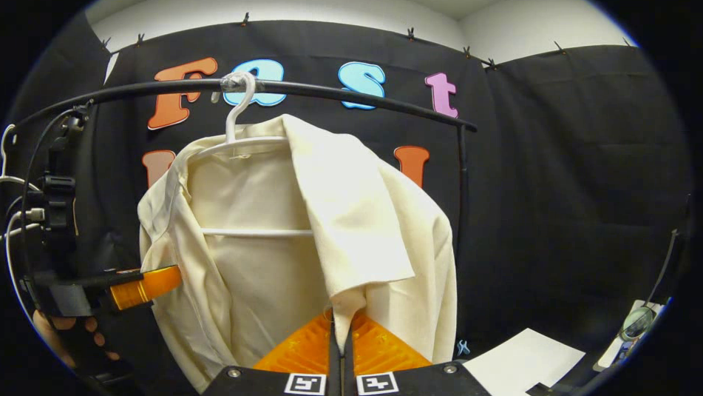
Relative to the camera, point x=279, y=129 sits at a depth of 20.7 centimetres.
The z-distance from the camera to the rail near x=320, y=90 is 26.6 centimetres.
In terms of distance to the camera, between point x=191, y=183 and point x=337, y=155 the larger belongs to point x=191, y=183.
